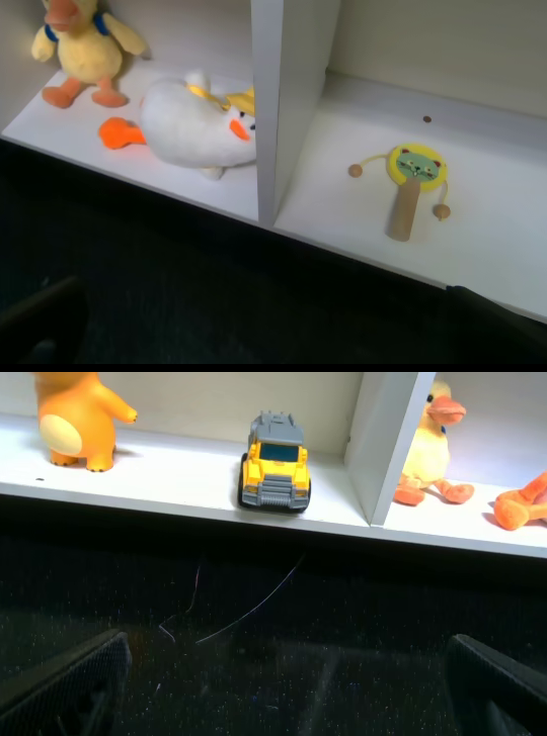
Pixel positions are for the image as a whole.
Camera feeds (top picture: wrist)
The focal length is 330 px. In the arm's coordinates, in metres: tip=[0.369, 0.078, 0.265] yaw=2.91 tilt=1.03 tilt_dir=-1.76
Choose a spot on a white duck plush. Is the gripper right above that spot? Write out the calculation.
White duck plush: at (197, 127)
Spot straight below the gripper: (260, 350)
Offset right in the picture ≈ -0.050 m
Offset up in the picture ≈ 0.153 m
Picture right, in the arm's axes = (cos(yaw), sin(yaw)) = (cos(2.91), sin(2.91)) = (-0.973, 0.230)
Picture up, in the arm's axes = (-sin(yaw), cos(yaw)) = (-0.230, -0.973)
Move = offset right × picture right + offset up × picture up = -0.050 × (-0.973, 0.230) + 0.153 × (-0.230, -0.973) = (0.013, -0.160) m
Target = tip + move = (0.369, 0.078) + (0.013, -0.160) = (0.382, -0.082) m
Distance to move = √(0.013² + (-0.160)²) = 0.161 m
Lined up (within 0.02 m)? 0.161 ≥ 0.02, so no
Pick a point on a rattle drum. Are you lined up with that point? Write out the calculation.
Rattle drum: at (410, 182)
Spot straight below the gripper: (260, 350)
Offset right in the picture ≈ 0.135 m
Offset up in the picture ≈ 0.133 m
Picture right, in the arm's axes = (cos(yaw), sin(yaw)) = (cos(2.91), sin(2.91)) = (-0.973, 0.230)
Picture up, in the arm's axes = (-sin(yaw), cos(yaw)) = (-0.230, -0.973)
Move = offset right × picture right + offset up × picture up = 0.135 × (-0.973, 0.230) + 0.133 × (-0.230, -0.973) = (-0.162, -0.098) m
Target = tip + move = (0.369, 0.078) + (-0.162, -0.098) = (0.207, -0.020) m
Distance to move = √((-0.162)² + (-0.098)²) = 0.189 m
Lined up (within 0.02 m)? 0.189 ≥ 0.02, so no
